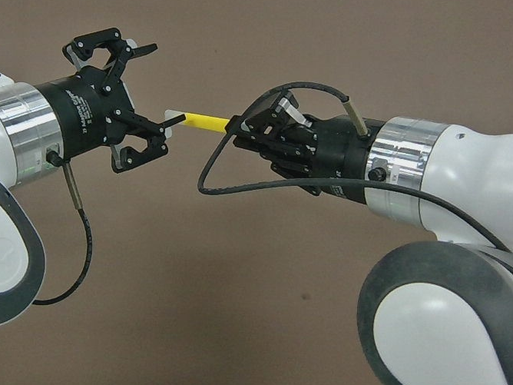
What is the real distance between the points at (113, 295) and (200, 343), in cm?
15.8
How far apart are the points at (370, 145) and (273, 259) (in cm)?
46.4
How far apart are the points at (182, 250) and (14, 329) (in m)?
0.291
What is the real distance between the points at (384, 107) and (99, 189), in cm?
49.9
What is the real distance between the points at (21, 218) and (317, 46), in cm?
64.0
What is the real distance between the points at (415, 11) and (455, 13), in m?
0.071
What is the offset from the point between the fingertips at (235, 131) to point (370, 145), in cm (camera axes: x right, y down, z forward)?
10.5, 1.7, -15.2
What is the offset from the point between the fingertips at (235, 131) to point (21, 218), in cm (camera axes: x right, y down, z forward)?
-17.5, 7.5, -17.0
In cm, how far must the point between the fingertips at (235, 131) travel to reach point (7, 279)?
28.5
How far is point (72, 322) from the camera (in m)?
0.839
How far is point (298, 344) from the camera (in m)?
0.840
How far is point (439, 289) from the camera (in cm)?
30.0
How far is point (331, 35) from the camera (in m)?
0.920
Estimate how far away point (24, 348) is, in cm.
82.5
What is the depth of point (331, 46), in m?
0.912
